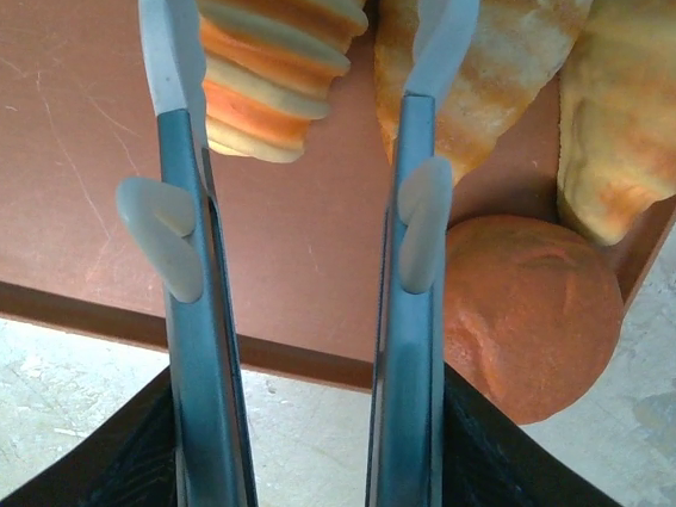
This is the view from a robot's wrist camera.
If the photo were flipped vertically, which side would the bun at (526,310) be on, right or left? right
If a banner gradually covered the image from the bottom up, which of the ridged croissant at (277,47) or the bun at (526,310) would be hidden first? the bun
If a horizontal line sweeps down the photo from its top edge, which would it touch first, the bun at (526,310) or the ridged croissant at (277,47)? the ridged croissant
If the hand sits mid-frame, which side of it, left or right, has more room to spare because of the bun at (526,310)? left
